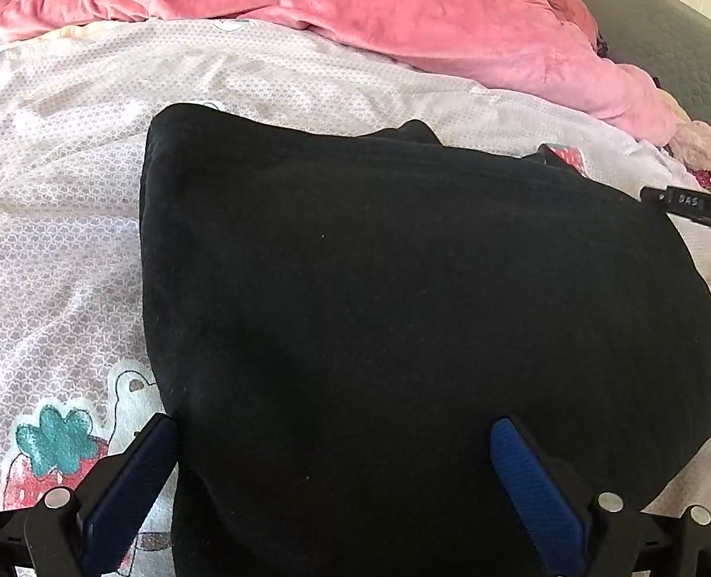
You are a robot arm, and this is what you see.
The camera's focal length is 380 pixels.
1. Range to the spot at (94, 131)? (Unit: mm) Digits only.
172
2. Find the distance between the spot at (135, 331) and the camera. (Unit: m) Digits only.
0.122
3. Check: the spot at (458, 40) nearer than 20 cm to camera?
no
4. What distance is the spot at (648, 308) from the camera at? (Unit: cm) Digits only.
16.9
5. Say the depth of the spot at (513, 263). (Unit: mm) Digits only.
156
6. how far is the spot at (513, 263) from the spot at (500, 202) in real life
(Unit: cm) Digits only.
4.6
